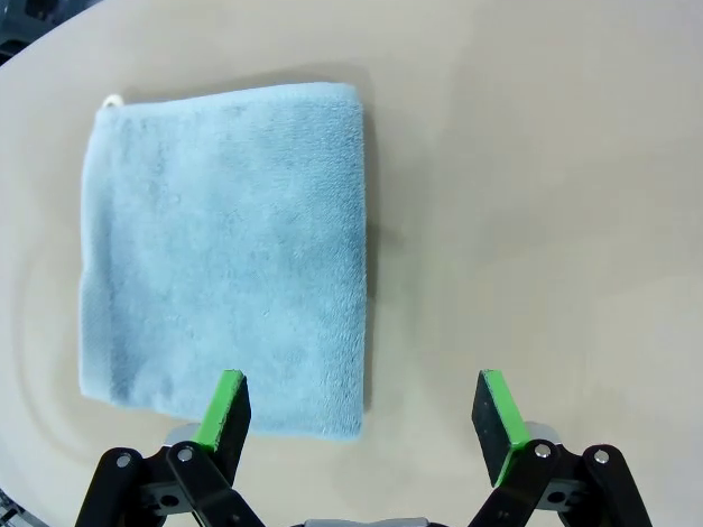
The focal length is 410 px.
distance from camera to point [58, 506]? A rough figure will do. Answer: About 374 mm.
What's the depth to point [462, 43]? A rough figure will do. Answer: About 169 mm.
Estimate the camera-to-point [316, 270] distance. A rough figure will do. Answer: About 193 mm.
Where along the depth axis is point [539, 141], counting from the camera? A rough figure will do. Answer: About 171 mm.
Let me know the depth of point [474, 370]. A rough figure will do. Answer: About 201 mm.
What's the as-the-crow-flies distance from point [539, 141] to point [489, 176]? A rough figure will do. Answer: About 30 mm.
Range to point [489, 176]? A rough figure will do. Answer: About 180 mm.
